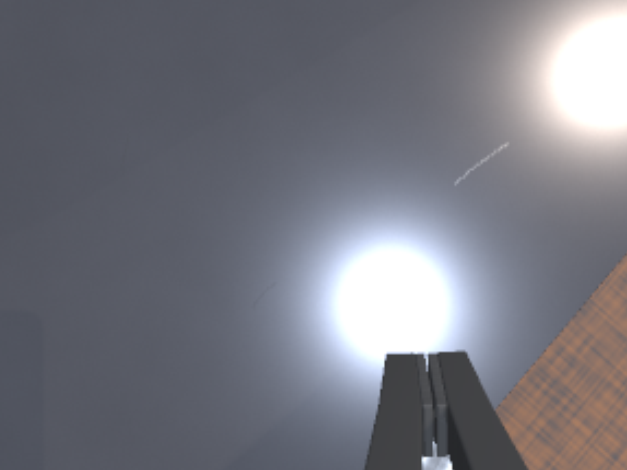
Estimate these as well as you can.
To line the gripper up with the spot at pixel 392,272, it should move 0.8 cm to the left and 1.8 cm up.
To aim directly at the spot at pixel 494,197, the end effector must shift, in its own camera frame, up.
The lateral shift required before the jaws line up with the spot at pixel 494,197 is 2.0 cm to the right.
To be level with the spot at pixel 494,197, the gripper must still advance 2.9 cm.
